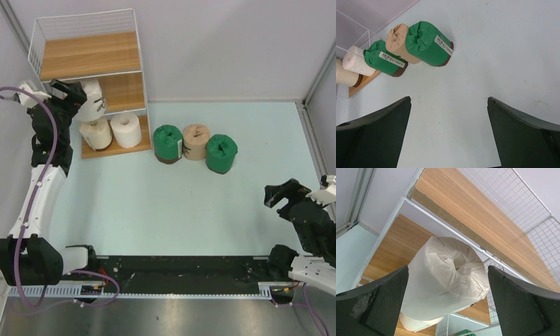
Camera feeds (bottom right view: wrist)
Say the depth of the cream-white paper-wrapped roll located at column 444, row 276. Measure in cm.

~15.6 cm

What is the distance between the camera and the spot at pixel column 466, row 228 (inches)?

~5.1 in

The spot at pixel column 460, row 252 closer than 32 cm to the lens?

yes

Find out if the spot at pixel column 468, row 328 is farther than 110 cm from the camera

no

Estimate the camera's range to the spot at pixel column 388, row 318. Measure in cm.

~10.2 cm

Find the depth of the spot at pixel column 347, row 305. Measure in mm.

~62 mm

